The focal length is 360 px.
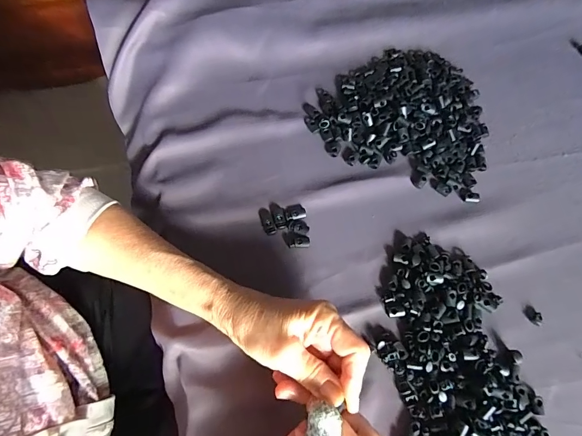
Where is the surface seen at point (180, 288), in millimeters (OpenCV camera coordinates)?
(-89, 56, 290)

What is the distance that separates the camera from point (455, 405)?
0.29 m

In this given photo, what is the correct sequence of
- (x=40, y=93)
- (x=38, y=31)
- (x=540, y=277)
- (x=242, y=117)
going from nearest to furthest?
1. (x=540, y=277)
2. (x=242, y=117)
3. (x=38, y=31)
4. (x=40, y=93)

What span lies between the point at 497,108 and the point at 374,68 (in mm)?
146

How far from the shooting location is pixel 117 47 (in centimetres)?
41.8

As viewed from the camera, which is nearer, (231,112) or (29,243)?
(29,243)

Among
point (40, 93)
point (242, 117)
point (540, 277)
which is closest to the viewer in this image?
point (540, 277)

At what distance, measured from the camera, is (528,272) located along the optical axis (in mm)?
338

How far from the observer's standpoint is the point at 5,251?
297mm

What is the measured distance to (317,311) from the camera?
26.3 cm

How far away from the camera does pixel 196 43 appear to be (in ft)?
1.36

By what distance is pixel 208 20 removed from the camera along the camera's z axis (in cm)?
42.1

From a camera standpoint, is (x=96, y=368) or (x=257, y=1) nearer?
(x=96, y=368)

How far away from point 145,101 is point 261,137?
13.7cm

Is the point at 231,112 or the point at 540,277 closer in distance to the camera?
the point at 540,277

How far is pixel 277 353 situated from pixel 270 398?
0.07 m

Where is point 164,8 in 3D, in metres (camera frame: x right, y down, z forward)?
(-0.150, -0.249, 0.425)

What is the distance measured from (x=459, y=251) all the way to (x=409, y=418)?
0.509 ft

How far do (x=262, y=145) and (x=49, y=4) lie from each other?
0.87 meters

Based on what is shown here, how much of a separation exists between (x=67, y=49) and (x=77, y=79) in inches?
4.57

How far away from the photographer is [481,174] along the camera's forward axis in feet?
1.21

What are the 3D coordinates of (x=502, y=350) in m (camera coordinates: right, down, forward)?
(0.184, 0.115, 0.312)

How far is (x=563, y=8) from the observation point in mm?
455
